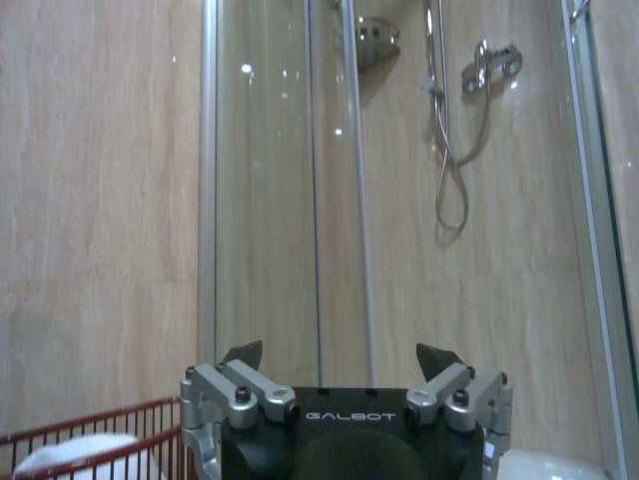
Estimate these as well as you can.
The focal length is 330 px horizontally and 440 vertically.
What's the camera depth reading for the spot at 410,198?
a. 0.421m
b. 1.413m
c. 2.589m
d. 0.771m
Answer: b. 1.413m
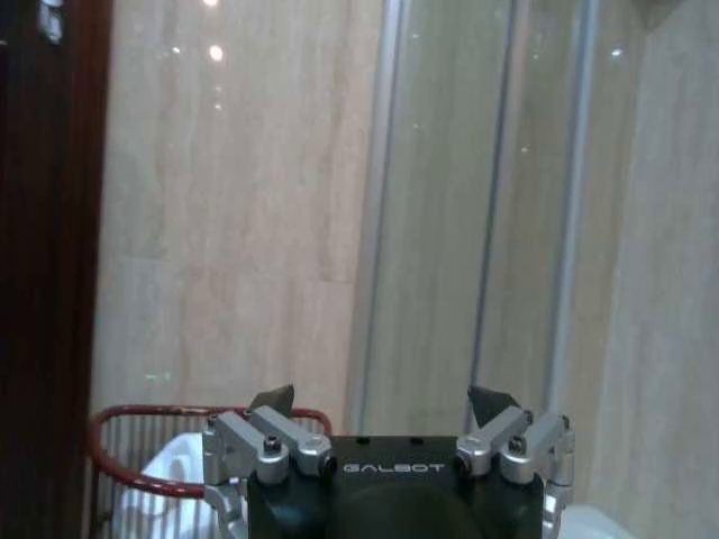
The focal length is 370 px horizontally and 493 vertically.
What's the camera depth reading for the spot at 698,257?
a. 1.777m
b. 0.263m
c. 0.940m
d. 0.497m
Answer: c. 0.940m
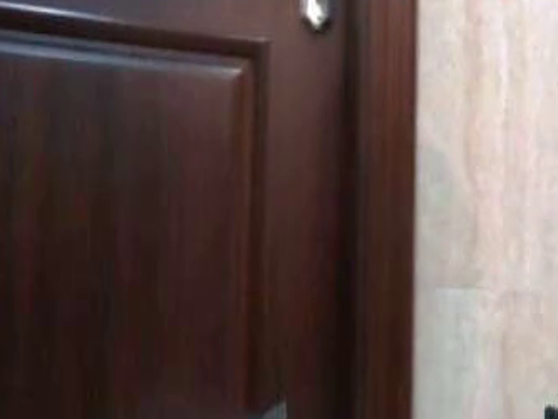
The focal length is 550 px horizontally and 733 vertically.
What's the camera depth reading for the spot at 20,327?
a. 0.750m
b. 1.235m
Answer: a. 0.750m
